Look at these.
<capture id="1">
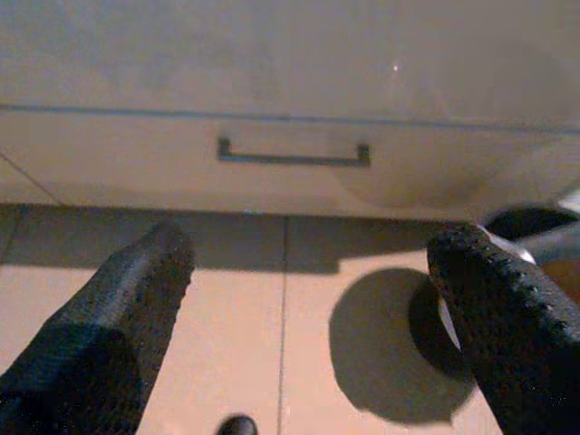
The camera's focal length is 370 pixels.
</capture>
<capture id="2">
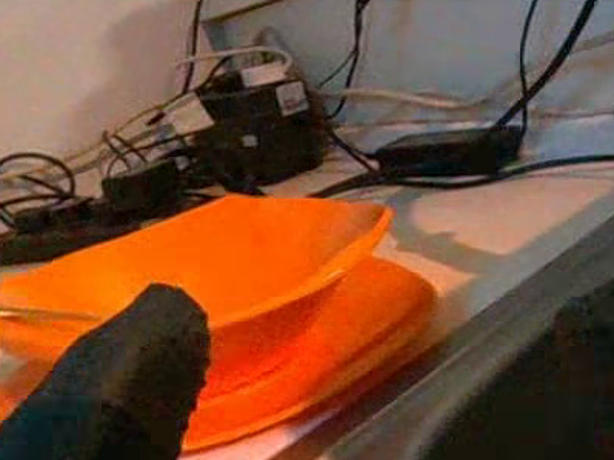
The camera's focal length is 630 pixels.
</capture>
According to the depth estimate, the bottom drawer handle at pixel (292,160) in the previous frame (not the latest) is 20.0 inches from the camera.
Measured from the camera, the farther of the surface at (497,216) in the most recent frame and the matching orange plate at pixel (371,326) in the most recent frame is the surface at (497,216) in the most recent frame.
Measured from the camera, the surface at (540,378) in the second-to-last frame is 2.4 inches away.
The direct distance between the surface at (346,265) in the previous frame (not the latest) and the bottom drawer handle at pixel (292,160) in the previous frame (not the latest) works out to 12.1 inches.
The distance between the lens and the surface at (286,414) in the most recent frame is 9.8 inches.
